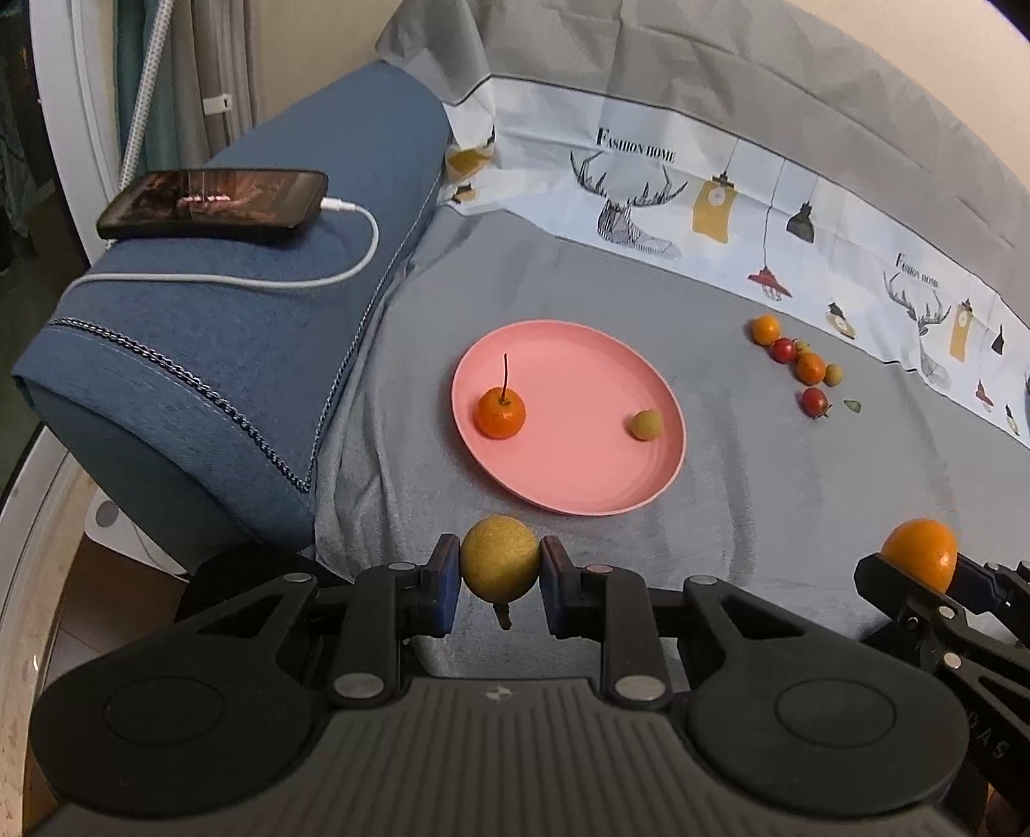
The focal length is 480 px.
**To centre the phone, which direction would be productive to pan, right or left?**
Left.

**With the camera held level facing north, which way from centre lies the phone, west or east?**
West.

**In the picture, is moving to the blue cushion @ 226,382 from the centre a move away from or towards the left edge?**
Towards.

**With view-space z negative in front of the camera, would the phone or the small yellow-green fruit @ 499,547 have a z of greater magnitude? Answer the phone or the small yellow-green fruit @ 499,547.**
The phone.

